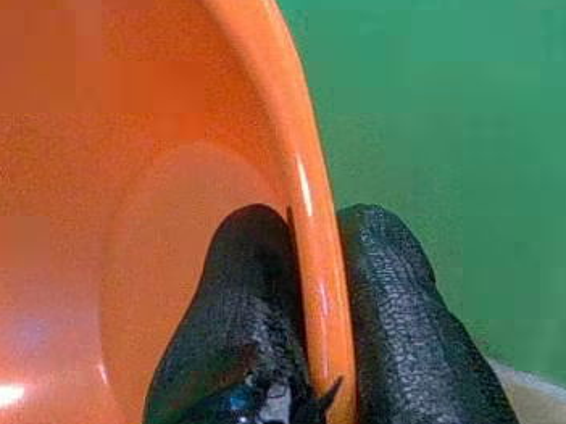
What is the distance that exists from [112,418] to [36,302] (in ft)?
0.141

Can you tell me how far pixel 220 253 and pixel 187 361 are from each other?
0.016 meters

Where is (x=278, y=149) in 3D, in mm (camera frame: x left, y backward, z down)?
(1, -71, -7)

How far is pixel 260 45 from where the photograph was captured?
7.1cm

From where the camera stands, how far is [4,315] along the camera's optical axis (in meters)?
0.202

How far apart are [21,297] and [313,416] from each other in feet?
0.531

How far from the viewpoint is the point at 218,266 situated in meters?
0.075

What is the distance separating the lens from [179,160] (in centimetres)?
15.2

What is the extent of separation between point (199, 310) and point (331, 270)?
15 millimetres

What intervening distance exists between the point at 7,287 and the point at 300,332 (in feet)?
0.526

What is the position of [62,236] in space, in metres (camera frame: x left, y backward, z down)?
(0.066, -0.192, 0.007)

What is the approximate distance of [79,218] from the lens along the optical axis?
187 millimetres

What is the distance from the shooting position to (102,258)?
18.7 centimetres

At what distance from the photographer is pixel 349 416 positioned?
0.065 m

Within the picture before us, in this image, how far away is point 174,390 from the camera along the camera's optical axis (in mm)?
63

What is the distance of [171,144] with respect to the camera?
0.153 m

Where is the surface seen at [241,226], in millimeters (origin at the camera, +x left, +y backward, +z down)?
(5, -82, 2)
